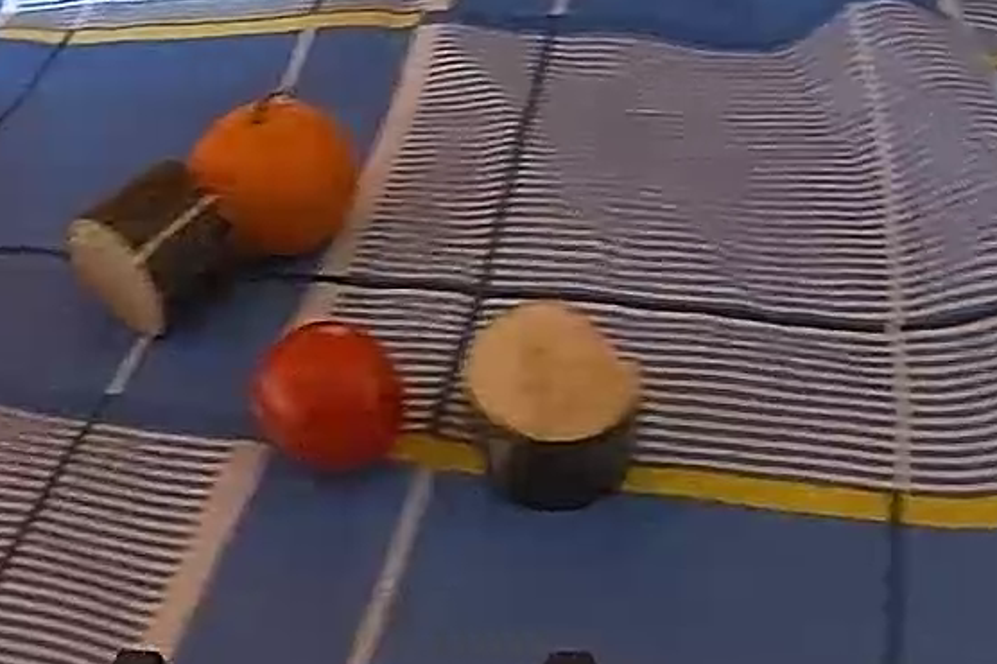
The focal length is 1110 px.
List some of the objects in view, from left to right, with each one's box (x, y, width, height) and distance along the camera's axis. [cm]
1. small orange fruit: [186, 93, 171, 164], 25.4 cm
2. red tomato: [253, 321, 150, 151], 21.5 cm

